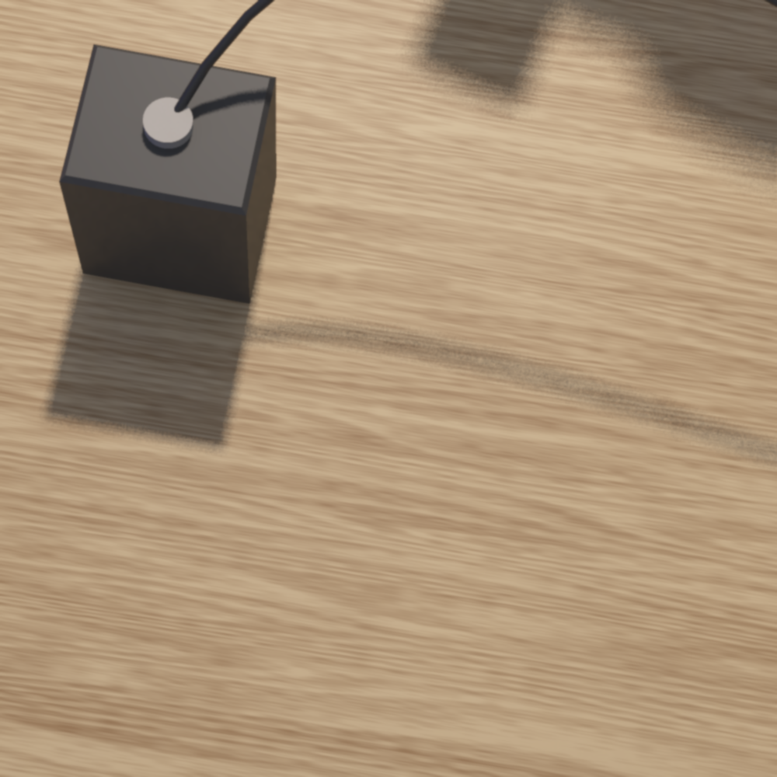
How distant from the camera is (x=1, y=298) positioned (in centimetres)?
75.7

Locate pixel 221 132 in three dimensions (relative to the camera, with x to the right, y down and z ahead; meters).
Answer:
(-0.058, -0.090, 0.685)

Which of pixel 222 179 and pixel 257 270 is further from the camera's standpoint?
pixel 257 270

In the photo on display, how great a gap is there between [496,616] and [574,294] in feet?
0.439

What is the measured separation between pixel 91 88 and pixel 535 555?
0.780 ft

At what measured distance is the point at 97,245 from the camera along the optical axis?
72.9 centimetres

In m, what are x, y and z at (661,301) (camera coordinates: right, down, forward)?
(0.108, -0.034, 0.771)

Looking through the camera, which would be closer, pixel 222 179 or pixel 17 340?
pixel 222 179

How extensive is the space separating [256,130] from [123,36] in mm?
136

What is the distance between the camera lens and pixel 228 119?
687 mm

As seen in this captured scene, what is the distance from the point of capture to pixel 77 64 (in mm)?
790

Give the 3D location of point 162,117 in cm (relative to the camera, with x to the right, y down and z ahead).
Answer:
(-7.9, -9.4, 68.0)

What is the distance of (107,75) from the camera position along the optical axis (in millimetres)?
690

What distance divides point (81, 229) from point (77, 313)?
0.165 feet

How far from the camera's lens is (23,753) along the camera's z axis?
70.2 centimetres

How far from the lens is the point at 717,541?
74.1 centimetres

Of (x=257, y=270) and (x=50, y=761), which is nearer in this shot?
(x=50, y=761)

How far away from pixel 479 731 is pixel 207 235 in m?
0.206

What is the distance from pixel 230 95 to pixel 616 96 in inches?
7.29

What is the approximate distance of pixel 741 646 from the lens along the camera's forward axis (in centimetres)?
72.9

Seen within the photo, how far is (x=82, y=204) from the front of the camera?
69.4cm
